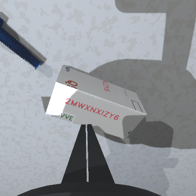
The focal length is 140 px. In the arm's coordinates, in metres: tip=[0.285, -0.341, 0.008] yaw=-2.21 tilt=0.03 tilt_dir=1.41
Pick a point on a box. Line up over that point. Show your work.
Box: at (95, 103)
Spot straight below the gripper: (86, 117)
Error right in the image ≈ 0.006 m
Error up in the image ≈ 0.015 m
Image right, in the arm's axes = (cos(yaw), sin(yaw)) = (cos(-2.21), sin(-2.21)) = (-0.597, -0.803)
Image up, in the arm's axes = (-sin(yaw), cos(yaw)) = (0.803, -0.597)
Move = error right × image right + error up × image up = 0.006 × (-0.597, -0.803) + 0.015 × (0.803, -0.597) = (0.008, -0.014) m
Target = tip + move = (0.285, -0.341) + (0.008, -0.014) = (0.293, -0.355) m
Distance to move = √(0.008² + (-0.014)²) = 0.016 m
Lined up already (within 0.02 m)? 0.016 < 0.02, so yes
